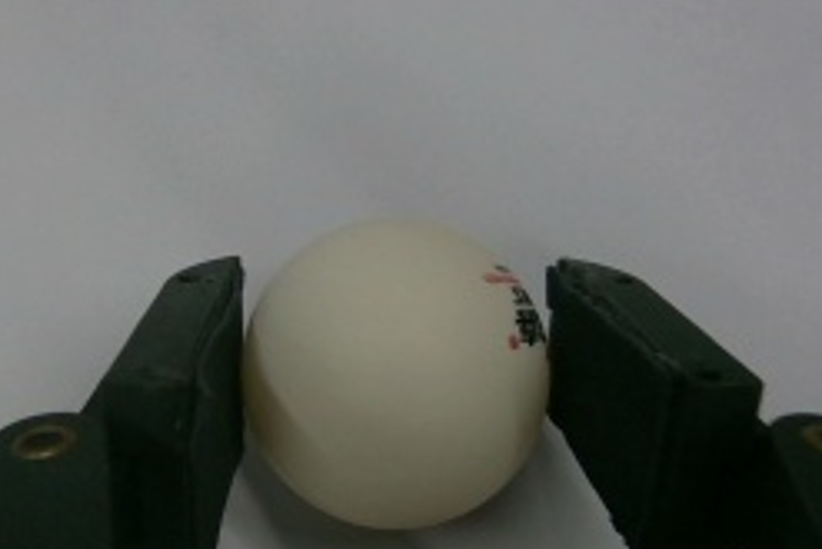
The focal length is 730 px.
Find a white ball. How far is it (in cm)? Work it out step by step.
Location: (397, 370)
Edge pixels: (396, 221), (396, 527)
Size in the image = 527 - 221 = 306 px
Real size ≈ 3.5 cm
Distance = focal length × real size / size in the image = 730 × 3.5 / 306 = 8.3 cm
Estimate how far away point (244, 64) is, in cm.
13.7
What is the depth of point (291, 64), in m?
0.138
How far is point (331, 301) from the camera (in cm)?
8.1
